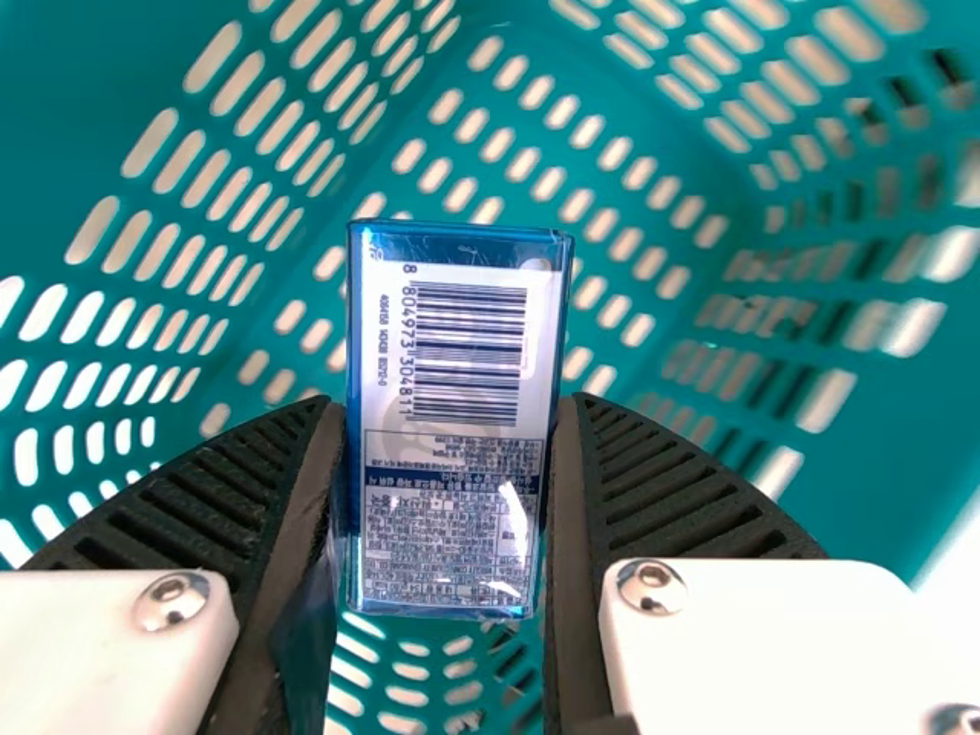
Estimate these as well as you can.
**Any idea how wide the blue box is?
Options: 0.060 metres | 0.040 metres**
0.040 metres

**Depth of the blue box from the viewer?
Options: 0.106 metres | 0.440 metres | 0.216 metres | 0.898 metres**
0.106 metres

**Can you measure the blue box located at (460, 239) to the barcode located at (467, 352)?**
0.021 metres.

**Tell me the actual length of the blue box.
Options: 0.079 metres | 0.049 metres**
0.079 metres

